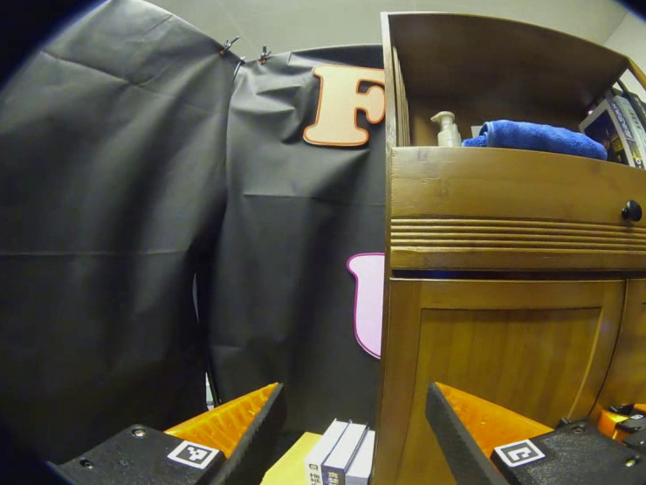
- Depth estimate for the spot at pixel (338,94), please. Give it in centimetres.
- I'd estimate 70.6cm.
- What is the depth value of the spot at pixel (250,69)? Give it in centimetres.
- 72.7cm from the camera.
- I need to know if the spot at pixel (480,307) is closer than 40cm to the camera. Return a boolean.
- true
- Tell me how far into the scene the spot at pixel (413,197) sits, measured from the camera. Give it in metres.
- About 0.254m.
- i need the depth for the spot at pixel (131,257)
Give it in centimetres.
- Close to 38.2cm.
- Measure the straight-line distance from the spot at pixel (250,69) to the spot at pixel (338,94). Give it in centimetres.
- 32.7cm
